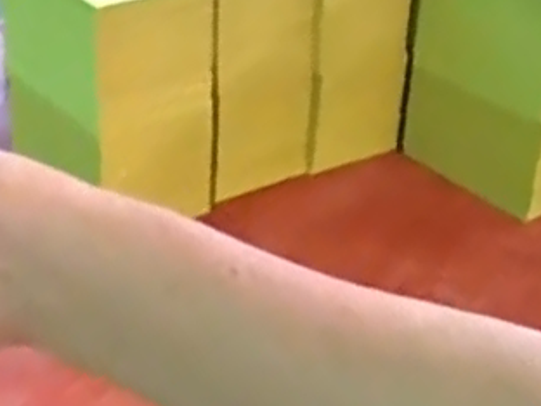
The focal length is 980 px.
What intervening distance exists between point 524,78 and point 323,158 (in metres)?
0.249

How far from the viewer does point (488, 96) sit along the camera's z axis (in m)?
0.940

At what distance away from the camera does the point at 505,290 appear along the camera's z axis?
2.625ft

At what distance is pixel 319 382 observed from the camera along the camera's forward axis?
0.297 m

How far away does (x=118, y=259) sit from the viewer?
0.304 m

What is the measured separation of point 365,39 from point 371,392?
2.380 feet

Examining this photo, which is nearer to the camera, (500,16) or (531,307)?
(531,307)

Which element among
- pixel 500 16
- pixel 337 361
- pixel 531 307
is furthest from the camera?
pixel 500 16

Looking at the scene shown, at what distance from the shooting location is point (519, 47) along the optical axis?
0.893 metres

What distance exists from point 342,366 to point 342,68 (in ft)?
2.420

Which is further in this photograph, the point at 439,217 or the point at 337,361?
the point at 439,217

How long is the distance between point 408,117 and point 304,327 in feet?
2.414

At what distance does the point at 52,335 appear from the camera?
315 millimetres

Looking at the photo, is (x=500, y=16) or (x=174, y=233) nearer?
(x=174, y=233)

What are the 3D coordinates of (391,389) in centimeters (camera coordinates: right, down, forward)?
(3.5, 5.5, 29.1)

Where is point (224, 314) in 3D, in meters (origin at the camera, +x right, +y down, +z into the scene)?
(-0.014, 0.034, 0.304)

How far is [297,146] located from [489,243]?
226 millimetres

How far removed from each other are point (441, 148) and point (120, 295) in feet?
2.439

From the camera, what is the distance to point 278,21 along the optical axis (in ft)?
2.895

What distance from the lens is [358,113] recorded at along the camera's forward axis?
1.029 m

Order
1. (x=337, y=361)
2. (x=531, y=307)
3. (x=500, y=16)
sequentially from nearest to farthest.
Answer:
(x=337, y=361), (x=531, y=307), (x=500, y=16)

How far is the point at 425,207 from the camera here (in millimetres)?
862

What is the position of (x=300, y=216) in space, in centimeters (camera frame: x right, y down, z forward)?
(2.8, 1.2, 92.4)
